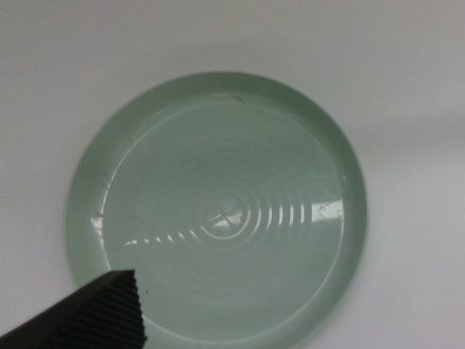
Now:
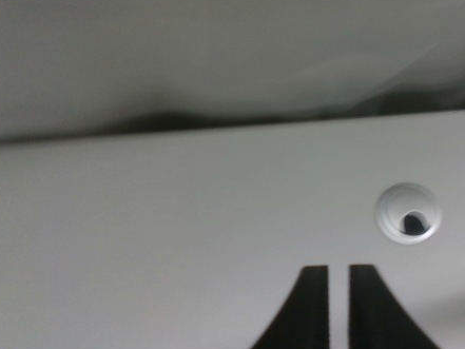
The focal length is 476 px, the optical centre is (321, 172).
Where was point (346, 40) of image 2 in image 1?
out of view
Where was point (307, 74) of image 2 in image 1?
out of view
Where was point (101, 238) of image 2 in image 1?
[208, 19]
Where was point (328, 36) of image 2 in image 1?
out of view
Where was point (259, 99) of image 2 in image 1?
out of view
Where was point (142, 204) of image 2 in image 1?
out of view
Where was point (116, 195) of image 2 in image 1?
out of view
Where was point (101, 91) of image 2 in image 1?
out of view
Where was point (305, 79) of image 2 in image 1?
out of view
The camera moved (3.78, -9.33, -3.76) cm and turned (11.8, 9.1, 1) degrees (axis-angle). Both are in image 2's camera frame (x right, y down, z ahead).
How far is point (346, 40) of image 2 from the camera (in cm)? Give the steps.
In image 1: out of view, so can't triangulate
Depth: about 40.5 cm
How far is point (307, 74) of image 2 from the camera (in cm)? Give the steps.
In image 1: out of view, so can't triangulate
Depth: about 43.4 cm
